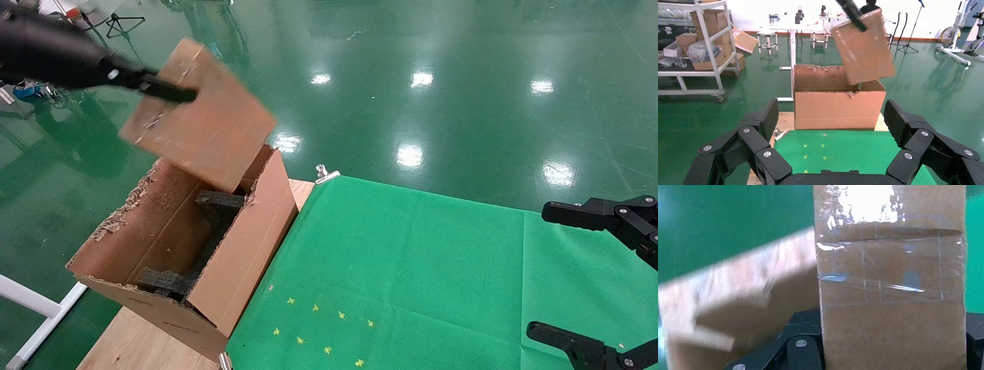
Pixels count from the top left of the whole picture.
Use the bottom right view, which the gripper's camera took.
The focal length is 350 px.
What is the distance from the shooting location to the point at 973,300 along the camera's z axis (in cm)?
54.4

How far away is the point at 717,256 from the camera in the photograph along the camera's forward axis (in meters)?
0.67

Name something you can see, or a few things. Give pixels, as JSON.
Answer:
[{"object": "carton", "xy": [721, 312]}, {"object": "taped box", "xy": [892, 281]}]

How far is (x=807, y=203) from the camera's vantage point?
0.65 m

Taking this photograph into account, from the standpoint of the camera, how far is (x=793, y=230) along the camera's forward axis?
0.65 metres

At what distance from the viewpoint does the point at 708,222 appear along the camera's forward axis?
693 mm
